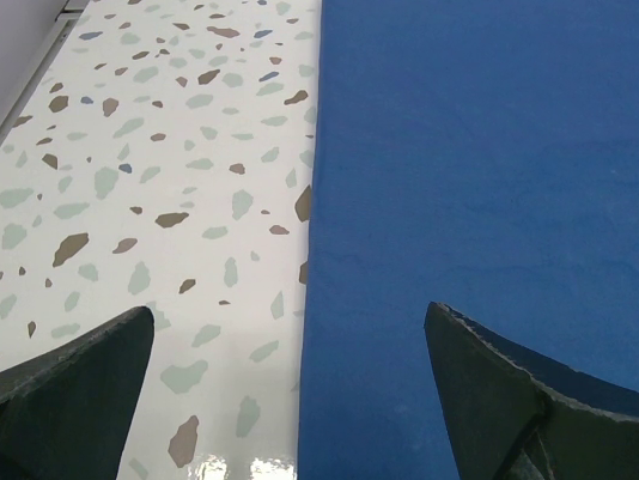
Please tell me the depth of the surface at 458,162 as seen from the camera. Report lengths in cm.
27.8 centimeters

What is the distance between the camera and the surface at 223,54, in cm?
36.3 centimeters

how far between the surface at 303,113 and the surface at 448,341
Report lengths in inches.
8.9 inches

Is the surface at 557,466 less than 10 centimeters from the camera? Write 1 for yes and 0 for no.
1

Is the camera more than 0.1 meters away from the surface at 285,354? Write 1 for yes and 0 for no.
1

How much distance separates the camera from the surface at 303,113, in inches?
12.5 inches

